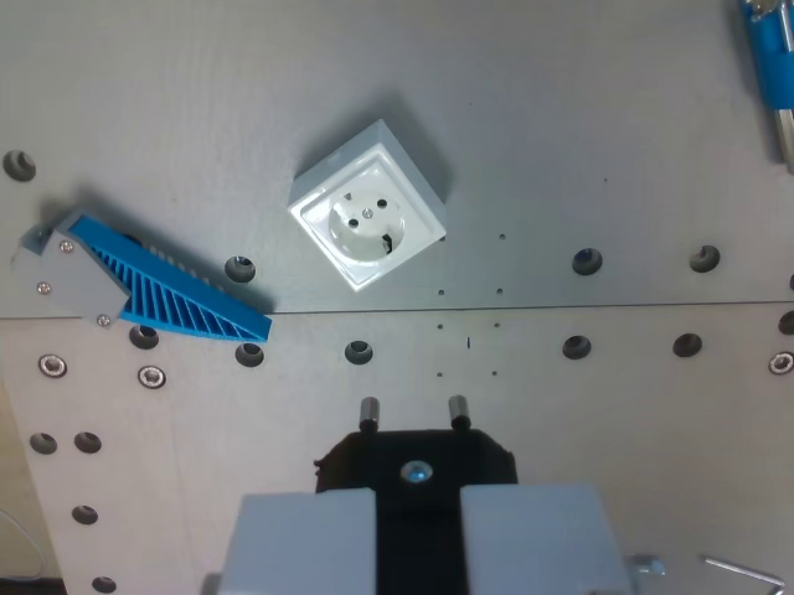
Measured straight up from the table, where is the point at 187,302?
~34mm
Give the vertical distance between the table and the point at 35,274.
~39mm
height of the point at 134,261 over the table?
~29mm
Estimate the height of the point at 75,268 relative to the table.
~39mm
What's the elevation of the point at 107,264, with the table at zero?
~29mm
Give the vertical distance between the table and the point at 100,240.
~25mm
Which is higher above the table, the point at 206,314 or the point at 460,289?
the point at 206,314
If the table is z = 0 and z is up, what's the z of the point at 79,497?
~0mm
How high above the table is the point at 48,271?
~39mm
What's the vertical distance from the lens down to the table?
~415mm
